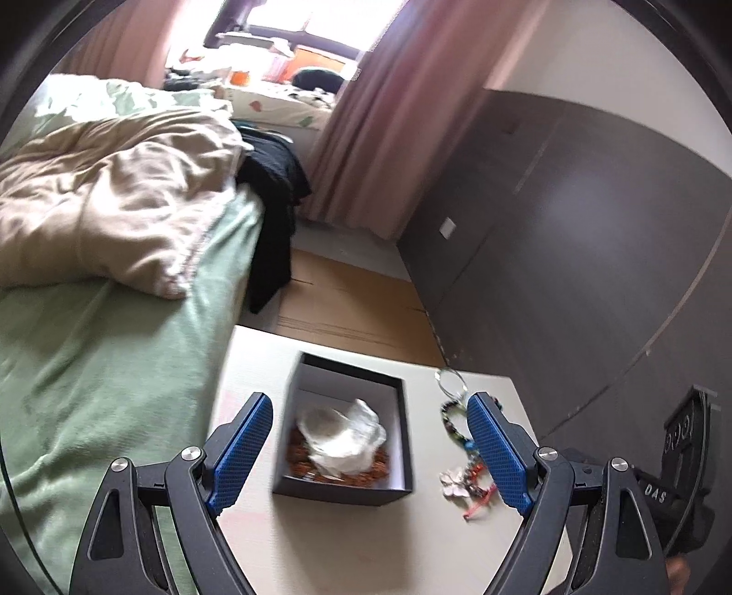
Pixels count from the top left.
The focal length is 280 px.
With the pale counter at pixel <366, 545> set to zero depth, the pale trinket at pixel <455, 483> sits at 0.078 metres.
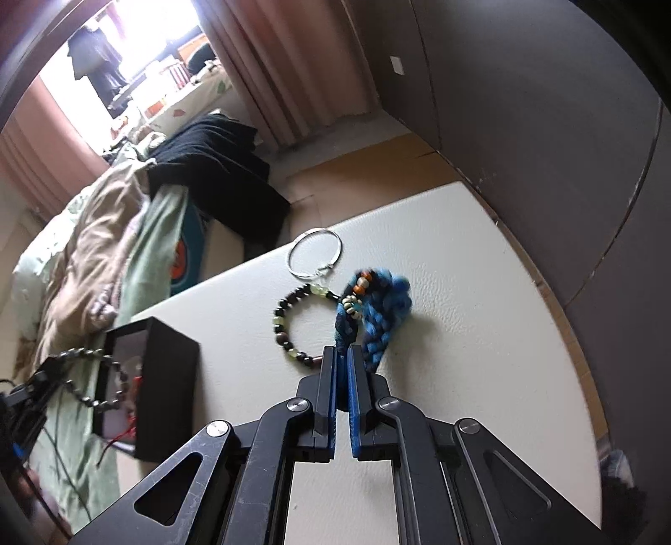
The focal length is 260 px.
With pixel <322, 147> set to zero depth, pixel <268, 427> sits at -1.145 metres.
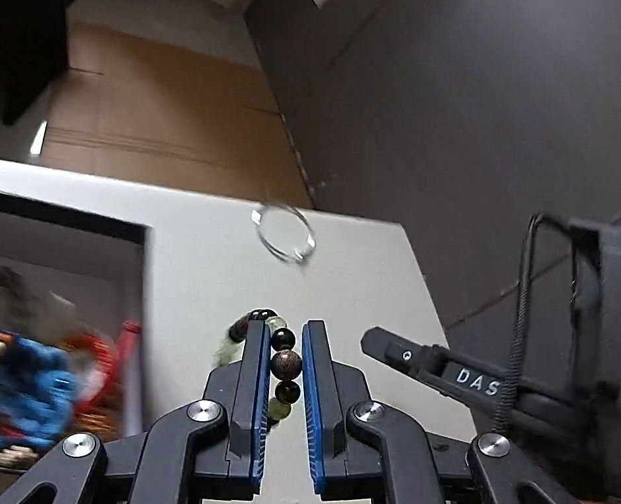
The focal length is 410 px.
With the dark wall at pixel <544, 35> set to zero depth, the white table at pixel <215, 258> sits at -0.297 metres.
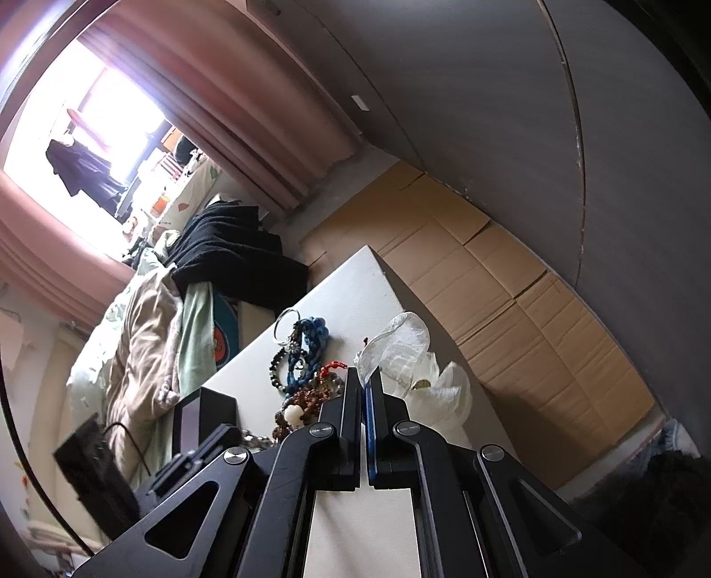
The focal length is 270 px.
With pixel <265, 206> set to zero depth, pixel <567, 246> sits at -0.993 metres.
